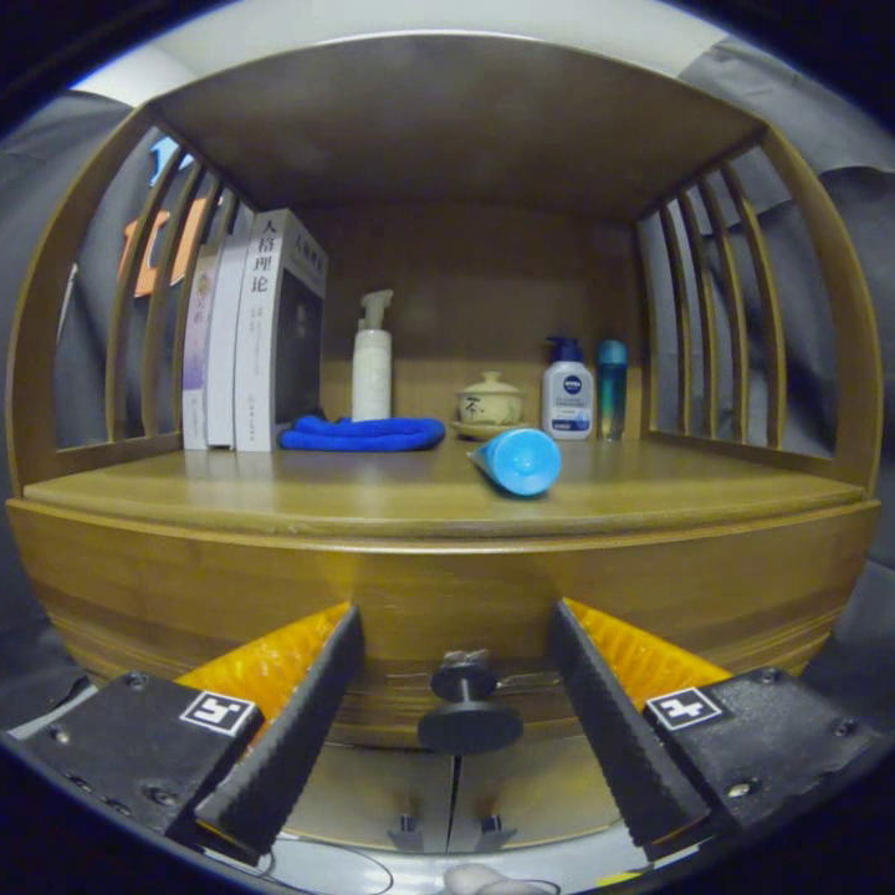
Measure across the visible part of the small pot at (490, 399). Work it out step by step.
Physical size ≈ 6.8 cm
Edges: (458, 398), (522, 398)
Size in the image = 522 - 458 = 64 px
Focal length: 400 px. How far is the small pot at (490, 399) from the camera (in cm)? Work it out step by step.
Distance from the camera = focal length * physical size / size in the image = 400 * 6.8 / 64 = 42.5 cm
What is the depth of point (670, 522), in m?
0.144
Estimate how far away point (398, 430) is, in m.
0.345
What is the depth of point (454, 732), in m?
0.103
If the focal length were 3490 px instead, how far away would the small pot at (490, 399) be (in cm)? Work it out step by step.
Distance from the camera = focal length * physical size / size in the image = 3490 * 6.8 / 64 = 370.8 cm
